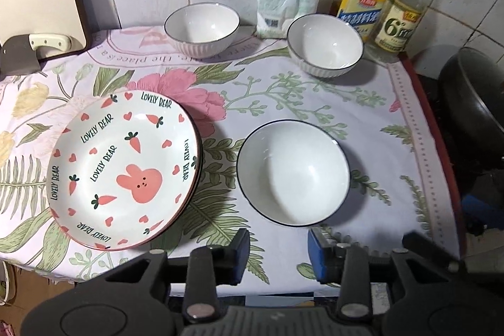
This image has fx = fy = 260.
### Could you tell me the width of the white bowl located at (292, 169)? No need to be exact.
12 centimetres

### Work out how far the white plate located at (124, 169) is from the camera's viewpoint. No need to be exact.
27 centimetres

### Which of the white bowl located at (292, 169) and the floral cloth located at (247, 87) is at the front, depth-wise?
The white bowl

